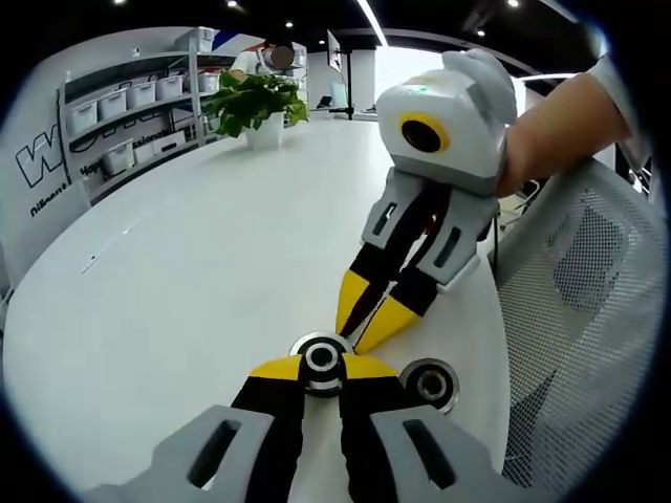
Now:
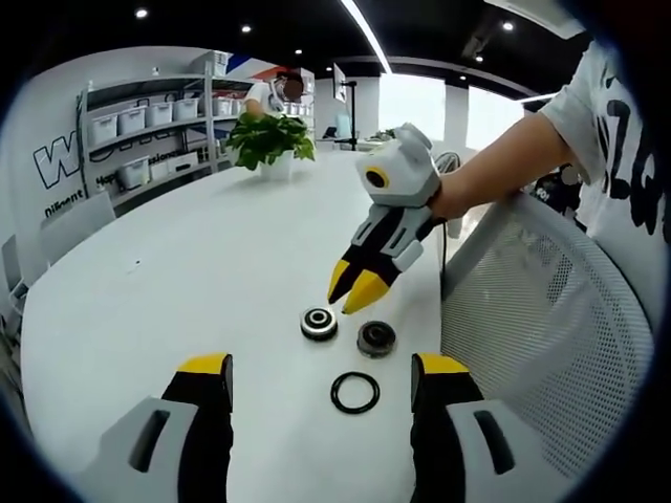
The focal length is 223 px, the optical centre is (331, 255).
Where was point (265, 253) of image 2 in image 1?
[239, 237]
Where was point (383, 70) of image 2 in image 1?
[378, 43]
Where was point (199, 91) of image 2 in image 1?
[184, 69]
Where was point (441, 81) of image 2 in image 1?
[440, 55]
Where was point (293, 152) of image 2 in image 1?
[282, 115]
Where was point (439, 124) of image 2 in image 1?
hidden
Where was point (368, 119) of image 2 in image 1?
[364, 92]
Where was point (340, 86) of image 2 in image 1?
[334, 54]
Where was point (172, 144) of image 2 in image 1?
[158, 125]
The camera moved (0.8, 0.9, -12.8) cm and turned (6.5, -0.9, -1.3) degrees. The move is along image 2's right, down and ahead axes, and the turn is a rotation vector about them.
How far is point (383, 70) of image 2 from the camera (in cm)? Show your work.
Same point in image 1: (378, 43)
Lens distortion: too large to triangulate
Depth ≈ 400.2 cm
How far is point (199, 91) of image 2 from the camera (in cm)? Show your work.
Same point in image 1: (184, 69)
Lens distortion: too large to triangulate
Depth ≈ 192.5 cm
